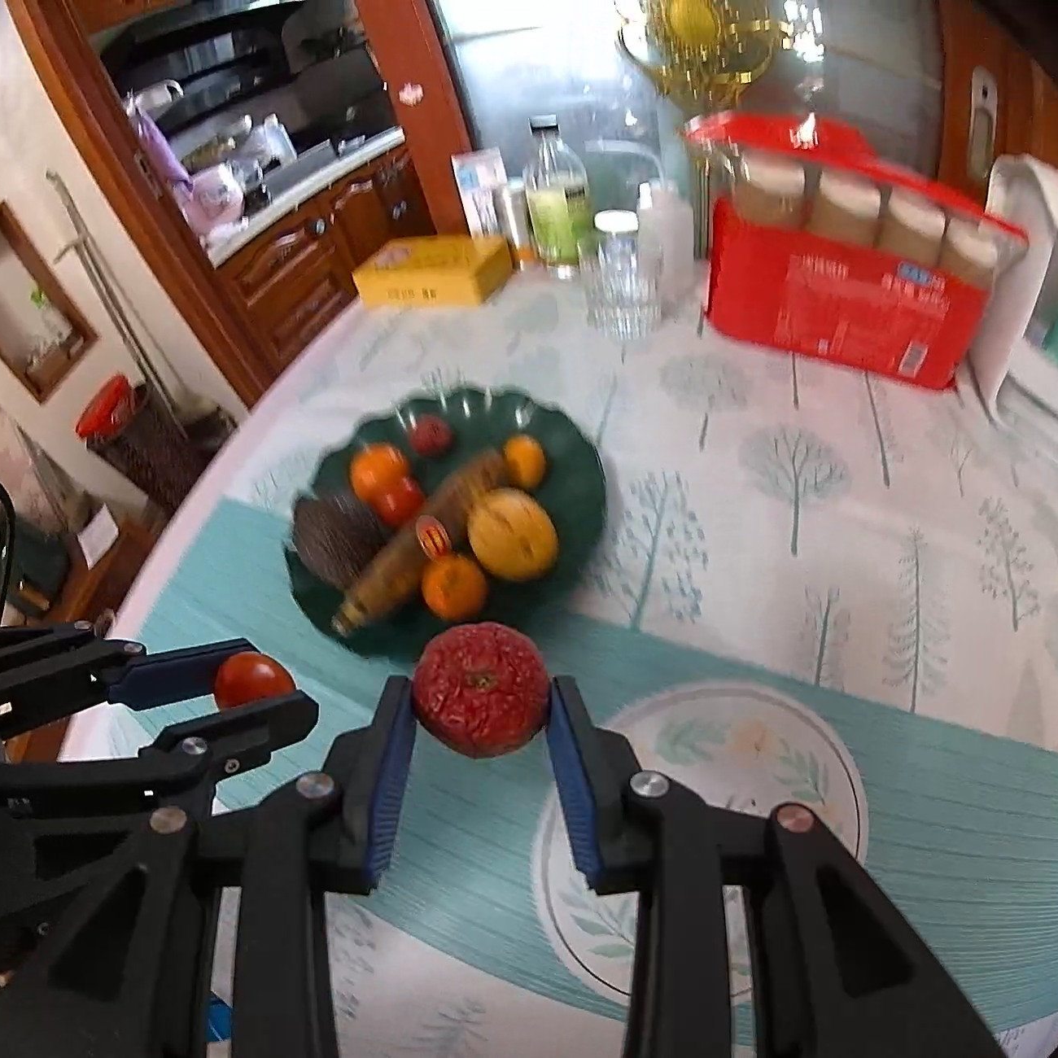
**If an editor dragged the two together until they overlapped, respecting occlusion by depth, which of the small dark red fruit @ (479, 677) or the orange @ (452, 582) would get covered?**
the orange

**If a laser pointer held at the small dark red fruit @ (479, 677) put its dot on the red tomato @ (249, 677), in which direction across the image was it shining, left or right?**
left

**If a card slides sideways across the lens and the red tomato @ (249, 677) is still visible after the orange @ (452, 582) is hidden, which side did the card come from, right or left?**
right

